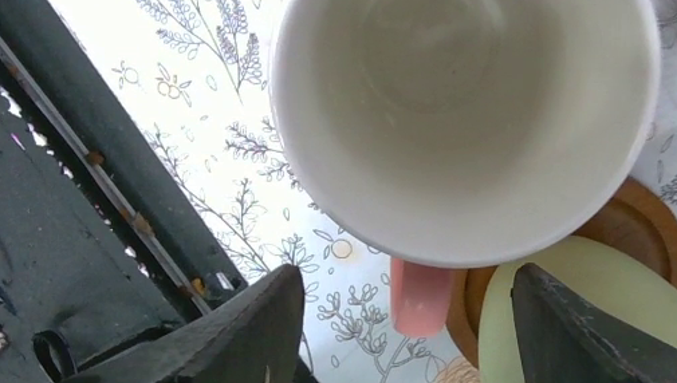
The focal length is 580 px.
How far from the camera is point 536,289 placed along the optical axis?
117 mm

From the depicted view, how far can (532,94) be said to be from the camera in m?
0.161

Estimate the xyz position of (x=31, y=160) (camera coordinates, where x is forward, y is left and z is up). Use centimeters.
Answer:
(24.9, 12.2, 1.3)

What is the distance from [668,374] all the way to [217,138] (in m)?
0.199

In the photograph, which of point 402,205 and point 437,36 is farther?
point 437,36

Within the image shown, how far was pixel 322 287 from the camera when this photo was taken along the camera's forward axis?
0.858ft

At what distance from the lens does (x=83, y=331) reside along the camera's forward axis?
27.5 centimetres

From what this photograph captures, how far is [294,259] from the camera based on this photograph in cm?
25.8

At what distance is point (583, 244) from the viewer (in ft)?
0.712

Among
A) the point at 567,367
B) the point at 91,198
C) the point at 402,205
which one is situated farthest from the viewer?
the point at 91,198

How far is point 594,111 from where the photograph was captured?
12.9 cm

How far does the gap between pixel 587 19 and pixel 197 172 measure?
168 millimetres

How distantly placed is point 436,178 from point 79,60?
0.157 metres

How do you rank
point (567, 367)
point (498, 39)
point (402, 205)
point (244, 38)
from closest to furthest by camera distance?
point (567, 367), point (402, 205), point (498, 39), point (244, 38)

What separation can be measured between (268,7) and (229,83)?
3.3 centimetres

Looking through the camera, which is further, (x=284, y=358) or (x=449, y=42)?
(x=449, y=42)

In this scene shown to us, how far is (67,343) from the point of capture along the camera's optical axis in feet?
0.904

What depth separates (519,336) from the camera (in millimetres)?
134

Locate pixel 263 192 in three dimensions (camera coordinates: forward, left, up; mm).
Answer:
(248, 31, 0)

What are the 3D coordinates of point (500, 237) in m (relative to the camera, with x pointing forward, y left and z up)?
(0.134, -0.038, -0.011)

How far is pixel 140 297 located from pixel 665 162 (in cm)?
23.6

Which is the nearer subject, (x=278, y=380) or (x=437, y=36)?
(x=278, y=380)

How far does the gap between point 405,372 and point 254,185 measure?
0.376 ft
